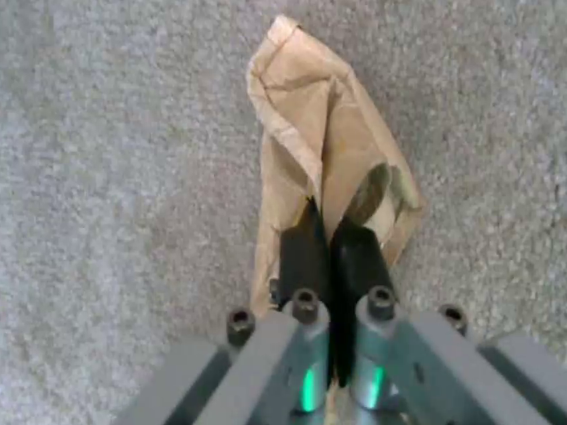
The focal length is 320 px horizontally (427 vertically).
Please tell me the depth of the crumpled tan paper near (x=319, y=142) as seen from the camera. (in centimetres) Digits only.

12.5

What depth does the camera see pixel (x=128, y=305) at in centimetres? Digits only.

16.5

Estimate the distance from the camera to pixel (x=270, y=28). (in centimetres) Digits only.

13.2

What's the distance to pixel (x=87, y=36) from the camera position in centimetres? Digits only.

14.4

